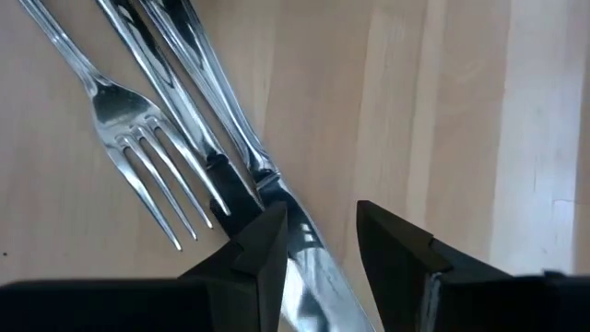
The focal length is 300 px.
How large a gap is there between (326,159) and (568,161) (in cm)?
16.9

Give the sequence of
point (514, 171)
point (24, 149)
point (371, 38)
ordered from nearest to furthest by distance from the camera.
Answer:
point (24, 149) < point (371, 38) < point (514, 171)

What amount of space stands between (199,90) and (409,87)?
0.11 metres

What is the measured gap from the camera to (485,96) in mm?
176

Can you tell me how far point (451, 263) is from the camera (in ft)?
0.20

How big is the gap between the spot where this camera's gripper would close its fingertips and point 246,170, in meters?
0.04

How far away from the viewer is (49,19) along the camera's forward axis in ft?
0.38

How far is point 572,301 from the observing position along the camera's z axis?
0.03m

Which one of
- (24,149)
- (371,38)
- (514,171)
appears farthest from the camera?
(514,171)

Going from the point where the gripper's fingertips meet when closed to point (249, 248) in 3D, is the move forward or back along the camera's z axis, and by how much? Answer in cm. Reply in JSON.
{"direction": "back", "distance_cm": 4.1}

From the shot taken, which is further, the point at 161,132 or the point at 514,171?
the point at 514,171

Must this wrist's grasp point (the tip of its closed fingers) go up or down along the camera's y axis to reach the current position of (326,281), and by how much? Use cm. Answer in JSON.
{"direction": "down", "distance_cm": 3.8}

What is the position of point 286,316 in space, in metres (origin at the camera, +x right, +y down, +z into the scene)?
(-0.004, 0.071, 0.138)

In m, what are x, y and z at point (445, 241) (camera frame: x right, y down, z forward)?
(0.085, 0.043, 0.166)

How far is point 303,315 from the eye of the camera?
139 millimetres

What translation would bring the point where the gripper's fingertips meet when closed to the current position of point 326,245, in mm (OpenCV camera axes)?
(5, 21, 34)

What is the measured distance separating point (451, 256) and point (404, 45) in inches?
5.17

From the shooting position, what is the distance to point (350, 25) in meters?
0.15

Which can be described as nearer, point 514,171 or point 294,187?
point 294,187

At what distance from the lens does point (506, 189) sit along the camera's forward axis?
17.9 centimetres

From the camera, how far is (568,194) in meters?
0.19

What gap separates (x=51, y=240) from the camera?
0.12 metres

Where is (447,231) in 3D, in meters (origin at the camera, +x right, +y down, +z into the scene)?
(0.086, 0.038, 0.167)

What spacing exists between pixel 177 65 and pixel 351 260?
12.2cm

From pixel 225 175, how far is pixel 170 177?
2.3 centimetres

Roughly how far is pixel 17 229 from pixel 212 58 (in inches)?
3.99

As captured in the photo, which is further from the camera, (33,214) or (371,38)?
(371,38)
